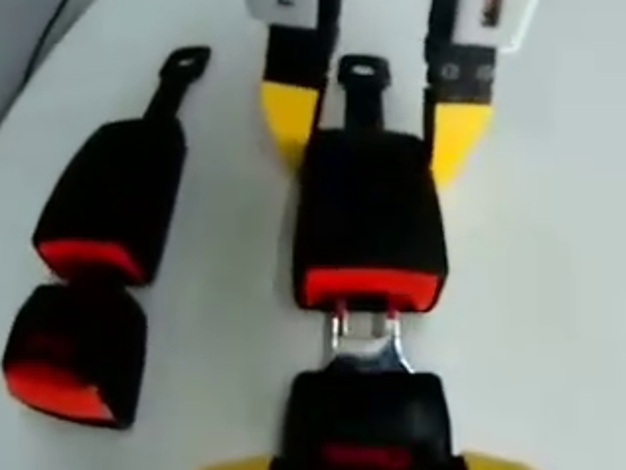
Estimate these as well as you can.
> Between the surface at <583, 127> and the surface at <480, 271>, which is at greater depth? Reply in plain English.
Ranking the surface at <583, 127> and the surface at <480, 271> by depth, the farther comes out as the surface at <583, 127>.
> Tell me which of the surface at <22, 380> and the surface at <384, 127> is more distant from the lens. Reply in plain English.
Between the surface at <22, 380> and the surface at <384, 127>, the greater distance from the camera belongs to the surface at <384, 127>.
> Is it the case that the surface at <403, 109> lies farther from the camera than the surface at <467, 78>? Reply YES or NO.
YES
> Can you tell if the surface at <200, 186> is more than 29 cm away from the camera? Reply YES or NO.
NO
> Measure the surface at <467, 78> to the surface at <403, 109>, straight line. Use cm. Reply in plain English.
The surface at <403, 109> lies at a distance from the surface at <467, 78> of about 7.9 cm.
